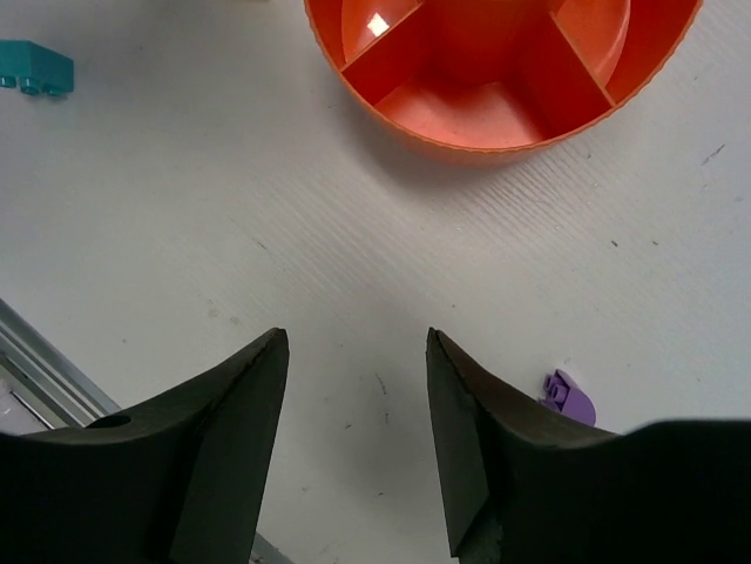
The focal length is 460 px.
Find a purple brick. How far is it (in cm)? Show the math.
Pixel: (568, 396)
Edge pixels: (544, 384), (594, 406)
Span in the image = √((594 − 544)² + (406 − 384)²) = 55 px
Real span ≈ 3.2 cm
Depth = focal length × real span / span in the image = 460 × 3.2 / 55 = 26.8 cm
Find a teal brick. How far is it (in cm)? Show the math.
Pixel: (35, 67)
Edge pixels: (35, 96), (38, 45)
Span in the image = √((38 − 35)² + (96 − 45)²) = 51 px
Real span ≈ 2.9 cm
Depth = focal length × real span / span in the image = 460 × 2.9 / 51 = 26.2 cm
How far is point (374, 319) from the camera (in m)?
0.286
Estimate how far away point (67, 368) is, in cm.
31.8
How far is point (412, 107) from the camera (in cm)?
24.9
